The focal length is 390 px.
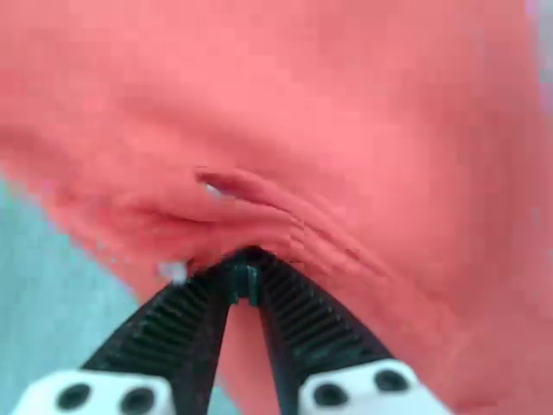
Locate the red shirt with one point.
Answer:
[346, 130]

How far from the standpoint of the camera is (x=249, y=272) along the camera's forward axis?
0.122 metres

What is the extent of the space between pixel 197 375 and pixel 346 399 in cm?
3.4

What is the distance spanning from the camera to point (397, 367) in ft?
0.258

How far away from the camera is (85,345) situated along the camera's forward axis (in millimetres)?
158

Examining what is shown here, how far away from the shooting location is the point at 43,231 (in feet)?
0.446

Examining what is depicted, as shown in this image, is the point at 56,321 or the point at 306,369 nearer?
the point at 306,369

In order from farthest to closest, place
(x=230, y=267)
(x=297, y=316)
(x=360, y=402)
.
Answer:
(x=230, y=267), (x=297, y=316), (x=360, y=402)

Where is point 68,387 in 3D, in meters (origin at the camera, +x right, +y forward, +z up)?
(-0.038, 0.073, -0.034)

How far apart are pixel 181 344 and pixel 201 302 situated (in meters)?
0.017

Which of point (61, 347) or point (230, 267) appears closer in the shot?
point (230, 267)

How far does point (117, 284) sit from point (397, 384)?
0.344ft

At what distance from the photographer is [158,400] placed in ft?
0.233

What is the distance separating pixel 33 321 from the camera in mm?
154

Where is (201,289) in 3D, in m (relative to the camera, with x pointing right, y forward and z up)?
(-0.019, 0.109, -0.024)

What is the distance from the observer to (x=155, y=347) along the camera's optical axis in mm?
87

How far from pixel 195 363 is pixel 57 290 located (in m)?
0.087

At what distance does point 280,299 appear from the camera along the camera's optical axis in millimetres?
105
